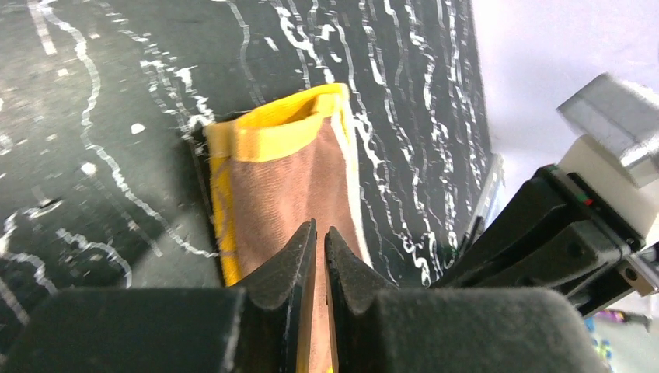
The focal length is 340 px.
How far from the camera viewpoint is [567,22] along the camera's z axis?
0.527m

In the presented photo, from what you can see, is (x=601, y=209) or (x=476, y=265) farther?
(x=476, y=265)

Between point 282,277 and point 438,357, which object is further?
point 282,277

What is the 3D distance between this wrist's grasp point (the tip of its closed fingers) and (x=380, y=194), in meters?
0.191

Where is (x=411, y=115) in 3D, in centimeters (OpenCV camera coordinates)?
(9.9, -8.4, 38.0)

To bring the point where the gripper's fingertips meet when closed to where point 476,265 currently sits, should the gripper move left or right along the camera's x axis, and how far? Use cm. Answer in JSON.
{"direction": "right", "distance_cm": 9.6}

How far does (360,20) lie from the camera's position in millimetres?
291

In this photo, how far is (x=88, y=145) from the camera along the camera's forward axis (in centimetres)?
13.6

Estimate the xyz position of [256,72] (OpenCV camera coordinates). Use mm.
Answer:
(-40, -71, 203)

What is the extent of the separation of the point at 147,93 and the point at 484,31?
616 millimetres

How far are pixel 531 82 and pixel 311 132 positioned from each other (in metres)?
0.591

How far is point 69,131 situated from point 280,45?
0.438ft

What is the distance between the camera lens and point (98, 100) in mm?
139

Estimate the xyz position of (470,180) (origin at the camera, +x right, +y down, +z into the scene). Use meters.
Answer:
(0.256, -0.016, 0.584)

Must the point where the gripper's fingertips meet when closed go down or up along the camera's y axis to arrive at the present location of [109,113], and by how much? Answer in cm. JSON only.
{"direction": "up", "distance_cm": 5.2}

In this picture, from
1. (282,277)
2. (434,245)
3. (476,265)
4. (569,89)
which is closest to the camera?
(282,277)

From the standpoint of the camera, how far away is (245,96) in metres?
0.198

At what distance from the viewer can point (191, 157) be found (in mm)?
173

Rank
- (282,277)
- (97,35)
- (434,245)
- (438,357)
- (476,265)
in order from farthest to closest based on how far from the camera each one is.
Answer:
(434,245)
(476,265)
(97,35)
(282,277)
(438,357)

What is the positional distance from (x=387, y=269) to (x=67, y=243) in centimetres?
28.3

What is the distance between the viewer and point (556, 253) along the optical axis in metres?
0.171

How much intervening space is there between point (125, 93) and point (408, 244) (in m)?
0.325

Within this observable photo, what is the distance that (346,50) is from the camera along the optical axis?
0.906ft

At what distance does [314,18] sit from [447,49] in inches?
11.45

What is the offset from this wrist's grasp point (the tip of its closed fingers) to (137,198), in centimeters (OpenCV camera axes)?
(-8.3, -1.5, 0.3)

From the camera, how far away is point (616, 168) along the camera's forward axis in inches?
6.32

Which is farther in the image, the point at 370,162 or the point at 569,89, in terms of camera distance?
the point at 569,89
